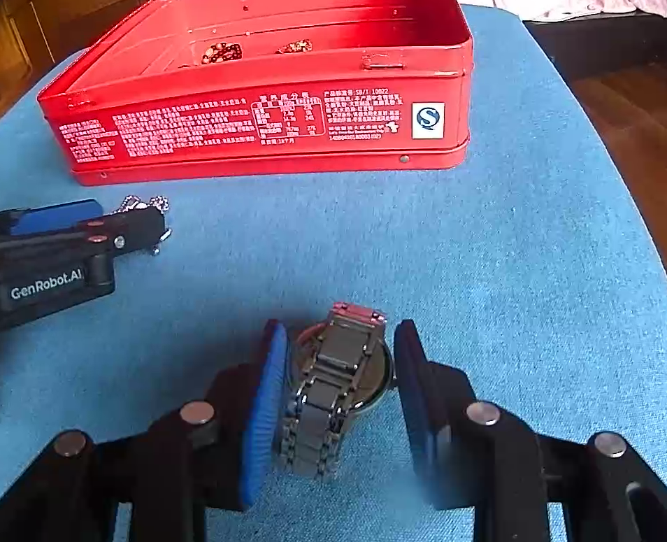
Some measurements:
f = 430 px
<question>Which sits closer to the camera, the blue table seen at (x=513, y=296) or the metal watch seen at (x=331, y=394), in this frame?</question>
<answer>metal watch</answer>
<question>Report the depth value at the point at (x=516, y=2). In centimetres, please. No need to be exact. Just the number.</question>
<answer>89</answer>
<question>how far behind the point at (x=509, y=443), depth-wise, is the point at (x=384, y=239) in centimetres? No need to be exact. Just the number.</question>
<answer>12</answer>
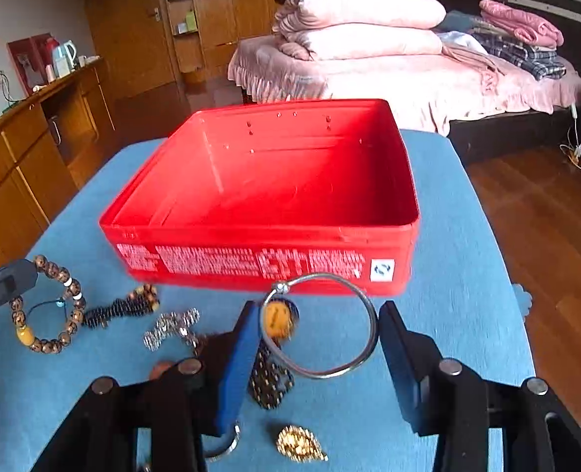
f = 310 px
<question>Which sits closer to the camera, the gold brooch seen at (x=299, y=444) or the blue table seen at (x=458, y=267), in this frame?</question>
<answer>gold brooch</answer>
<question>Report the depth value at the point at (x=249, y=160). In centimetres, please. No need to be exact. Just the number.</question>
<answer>39</answer>
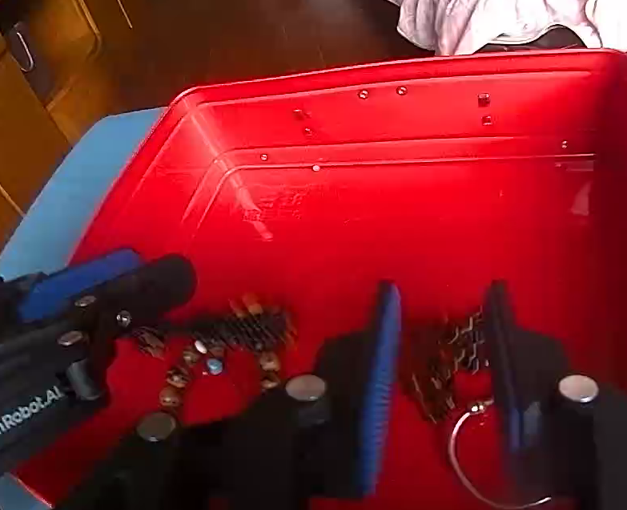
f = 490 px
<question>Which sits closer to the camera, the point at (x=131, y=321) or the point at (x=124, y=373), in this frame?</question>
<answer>point at (x=131, y=321)</answer>
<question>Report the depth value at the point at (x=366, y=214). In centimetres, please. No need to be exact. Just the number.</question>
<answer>26</answer>
